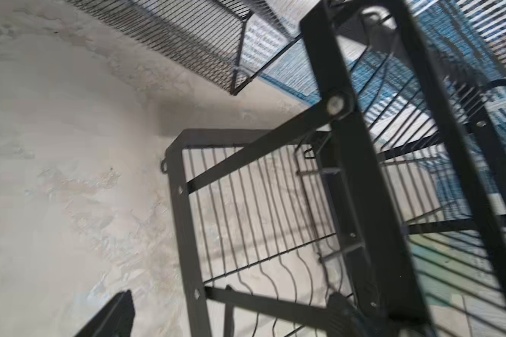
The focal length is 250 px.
<question>Find the distance between the rack @ x=383, y=281 and the camera.</question>
<answer>Roughly 10.7 centimetres.</answer>
<question>Is the robot's tool lined up with the rack @ x=383, y=281, allowing 4 centimetres of error?</question>
<answer>No</answer>
